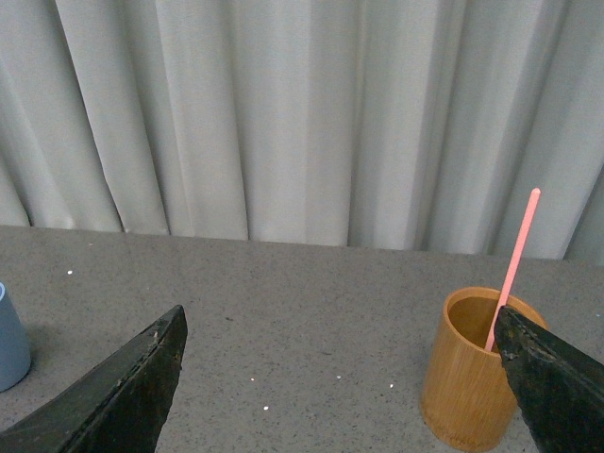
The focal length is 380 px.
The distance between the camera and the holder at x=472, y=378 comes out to 294 mm.
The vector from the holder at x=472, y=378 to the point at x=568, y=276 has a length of 383 mm.
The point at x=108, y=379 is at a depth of 71 mm.
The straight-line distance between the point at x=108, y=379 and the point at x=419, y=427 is 366 mm.
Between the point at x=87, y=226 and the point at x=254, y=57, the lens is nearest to the point at x=254, y=57.
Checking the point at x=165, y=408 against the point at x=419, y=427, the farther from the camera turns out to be the point at x=419, y=427.
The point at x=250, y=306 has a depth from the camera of 508 mm.
